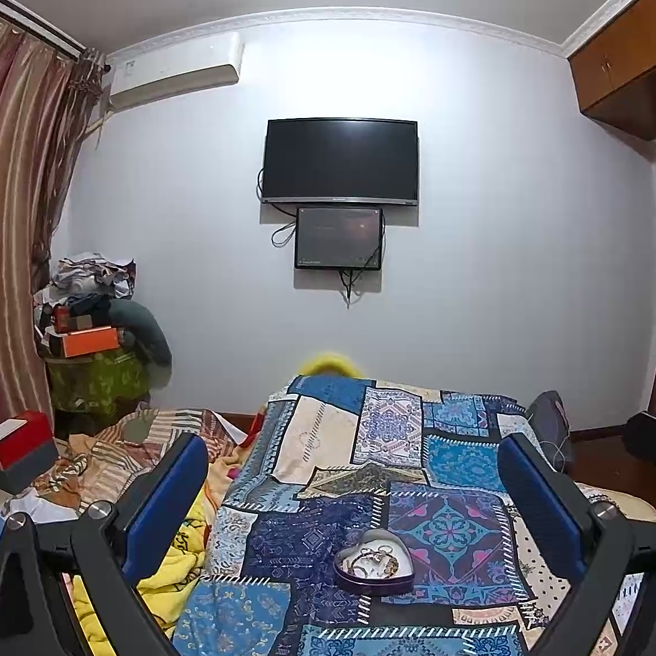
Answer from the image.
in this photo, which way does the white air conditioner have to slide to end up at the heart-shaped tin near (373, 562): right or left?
right
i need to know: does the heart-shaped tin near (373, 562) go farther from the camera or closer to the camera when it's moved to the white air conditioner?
farther
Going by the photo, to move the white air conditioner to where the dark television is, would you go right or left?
right
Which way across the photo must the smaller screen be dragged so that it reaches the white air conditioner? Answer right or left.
left
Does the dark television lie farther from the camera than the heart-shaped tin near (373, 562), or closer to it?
farther
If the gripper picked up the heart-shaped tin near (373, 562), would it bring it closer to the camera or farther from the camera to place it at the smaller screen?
farther
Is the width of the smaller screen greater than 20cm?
yep
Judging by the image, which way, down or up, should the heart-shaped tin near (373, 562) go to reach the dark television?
up
